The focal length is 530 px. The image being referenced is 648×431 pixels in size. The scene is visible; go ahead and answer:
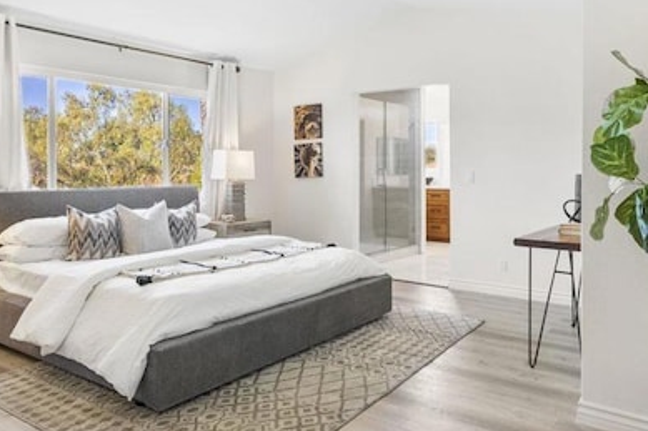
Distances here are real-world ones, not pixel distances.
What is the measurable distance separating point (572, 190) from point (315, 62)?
3268 mm

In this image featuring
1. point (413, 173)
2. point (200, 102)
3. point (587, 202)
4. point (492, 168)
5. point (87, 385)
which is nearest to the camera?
point (587, 202)

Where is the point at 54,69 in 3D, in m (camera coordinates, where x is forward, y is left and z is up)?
(4.62, 2.37, 1.30)

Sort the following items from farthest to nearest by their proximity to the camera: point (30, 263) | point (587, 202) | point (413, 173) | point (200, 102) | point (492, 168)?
1. point (413, 173)
2. point (200, 102)
3. point (492, 168)
4. point (30, 263)
5. point (587, 202)

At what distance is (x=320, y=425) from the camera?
2.57 metres

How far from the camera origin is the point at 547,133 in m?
4.63

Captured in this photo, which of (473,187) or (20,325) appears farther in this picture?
(473,187)

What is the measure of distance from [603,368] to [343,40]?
456 cm

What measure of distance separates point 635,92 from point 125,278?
2.75 meters

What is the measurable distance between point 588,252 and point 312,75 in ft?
14.7

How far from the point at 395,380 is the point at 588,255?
1.27m

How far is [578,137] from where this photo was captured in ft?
14.8

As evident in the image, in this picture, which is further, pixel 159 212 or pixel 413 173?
pixel 413 173

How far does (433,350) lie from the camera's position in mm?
3547

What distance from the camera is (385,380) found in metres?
3.06

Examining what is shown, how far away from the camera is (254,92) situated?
644 centimetres

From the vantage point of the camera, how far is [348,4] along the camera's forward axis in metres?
5.12

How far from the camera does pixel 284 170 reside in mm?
6703

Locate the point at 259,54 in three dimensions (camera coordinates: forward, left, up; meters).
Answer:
(6.02, 0.75, 1.89)

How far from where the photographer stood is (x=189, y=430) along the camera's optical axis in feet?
8.36

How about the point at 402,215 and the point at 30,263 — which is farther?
the point at 402,215

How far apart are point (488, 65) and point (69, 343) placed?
4.12 m

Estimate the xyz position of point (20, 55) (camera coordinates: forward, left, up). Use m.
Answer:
(4.40, 2.53, 1.35)
